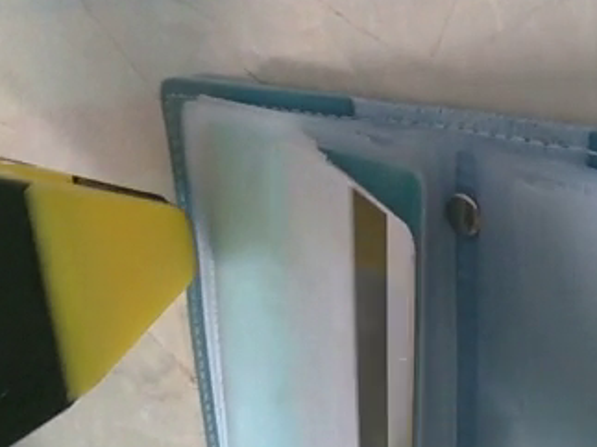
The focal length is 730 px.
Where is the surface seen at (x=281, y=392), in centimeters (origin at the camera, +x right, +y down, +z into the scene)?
(-0.3, 3.6, 15.4)

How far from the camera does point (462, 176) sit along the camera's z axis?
106 millimetres

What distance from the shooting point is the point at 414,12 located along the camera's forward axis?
0.108 metres

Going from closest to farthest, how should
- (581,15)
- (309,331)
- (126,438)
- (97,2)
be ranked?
(581,15) → (309,331) → (97,2) → (126,438)

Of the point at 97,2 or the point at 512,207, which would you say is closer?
the point at 512,207

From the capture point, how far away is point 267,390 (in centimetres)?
15.9

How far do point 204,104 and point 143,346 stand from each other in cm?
8.8

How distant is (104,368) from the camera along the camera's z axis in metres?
0.127

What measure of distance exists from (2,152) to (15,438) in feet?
0.527

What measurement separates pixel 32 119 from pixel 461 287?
166 millimetres

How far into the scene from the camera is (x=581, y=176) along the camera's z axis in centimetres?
9.0

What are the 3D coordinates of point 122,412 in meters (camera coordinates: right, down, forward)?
(-0.055, 0.060, 0.238)

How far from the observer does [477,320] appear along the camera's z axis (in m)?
0.110

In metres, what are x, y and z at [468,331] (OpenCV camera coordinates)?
(0.027, 0.017, 0.112)

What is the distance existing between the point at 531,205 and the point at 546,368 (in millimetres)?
24

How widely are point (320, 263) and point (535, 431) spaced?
1.92 inches

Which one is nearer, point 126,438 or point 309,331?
point 309,331

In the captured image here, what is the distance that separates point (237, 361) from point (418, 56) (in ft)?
0.282

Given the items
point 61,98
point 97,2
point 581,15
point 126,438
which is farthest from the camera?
point 126,438

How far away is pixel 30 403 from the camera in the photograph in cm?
12.0

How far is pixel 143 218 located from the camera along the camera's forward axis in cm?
13.5

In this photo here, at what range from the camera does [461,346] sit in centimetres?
11.4

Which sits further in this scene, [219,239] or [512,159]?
[219,239]
